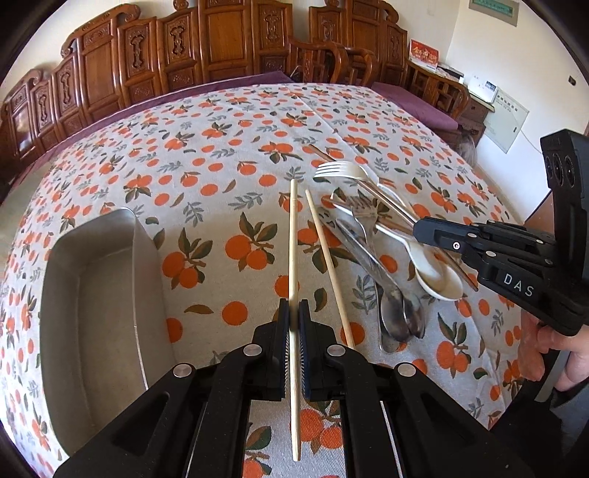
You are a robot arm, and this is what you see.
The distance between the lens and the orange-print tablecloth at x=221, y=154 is 29 centimeters.
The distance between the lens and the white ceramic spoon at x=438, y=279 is 18 centimeters.
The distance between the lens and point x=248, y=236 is 22 centimeters.
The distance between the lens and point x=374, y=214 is 22 centimeters.
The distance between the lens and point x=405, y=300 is 18 centimeters.
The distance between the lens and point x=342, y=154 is 31 centimeters.
